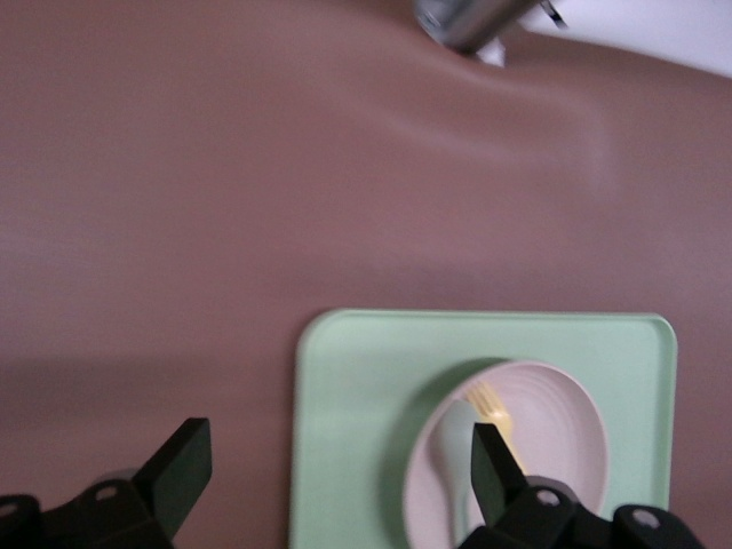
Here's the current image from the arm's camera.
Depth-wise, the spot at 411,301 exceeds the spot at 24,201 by 3 inches.
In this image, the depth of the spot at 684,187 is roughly 18 inches.
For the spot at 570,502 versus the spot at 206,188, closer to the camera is the spot at 570,502.
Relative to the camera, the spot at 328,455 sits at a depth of 13 inches.
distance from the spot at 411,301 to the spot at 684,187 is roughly 13 inches
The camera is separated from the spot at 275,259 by 12 inches.
